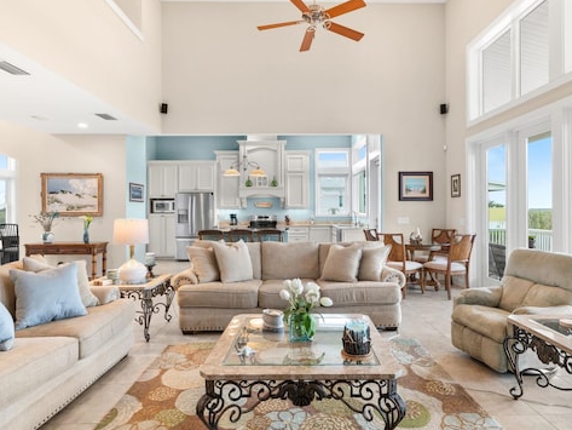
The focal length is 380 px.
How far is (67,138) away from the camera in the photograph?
21.0 ft

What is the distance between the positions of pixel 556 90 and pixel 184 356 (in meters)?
4.37

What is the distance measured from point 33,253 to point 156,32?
4089 mm

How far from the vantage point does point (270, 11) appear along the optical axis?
636 cm

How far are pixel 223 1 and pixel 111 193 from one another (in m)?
3.70

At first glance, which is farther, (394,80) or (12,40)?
(394,80)

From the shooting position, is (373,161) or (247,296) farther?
(373,161)

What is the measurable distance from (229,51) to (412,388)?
5.80 meters

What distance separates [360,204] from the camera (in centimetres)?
850

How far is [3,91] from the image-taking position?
4259mm

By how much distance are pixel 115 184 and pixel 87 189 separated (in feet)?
1.51

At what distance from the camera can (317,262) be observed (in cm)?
441

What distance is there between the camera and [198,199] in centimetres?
883

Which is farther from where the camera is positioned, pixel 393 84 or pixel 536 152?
pixel 393 84

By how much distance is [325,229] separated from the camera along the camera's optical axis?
27.7ft

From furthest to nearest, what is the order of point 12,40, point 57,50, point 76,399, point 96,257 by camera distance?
point 96,257
point 57,50
point 12,40
point 76,399

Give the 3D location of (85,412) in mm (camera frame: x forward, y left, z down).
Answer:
(2359, 1241, 1222)

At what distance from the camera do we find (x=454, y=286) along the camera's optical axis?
5.83 meters

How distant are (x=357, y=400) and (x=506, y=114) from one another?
13.2ft

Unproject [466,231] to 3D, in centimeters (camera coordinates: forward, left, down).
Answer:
(565, -275, 26)

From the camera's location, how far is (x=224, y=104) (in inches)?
253

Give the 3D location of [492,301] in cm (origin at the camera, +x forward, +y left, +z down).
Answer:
(321, -180, 74)

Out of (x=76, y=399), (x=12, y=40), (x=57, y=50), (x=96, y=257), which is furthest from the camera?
(x=96, y=257)
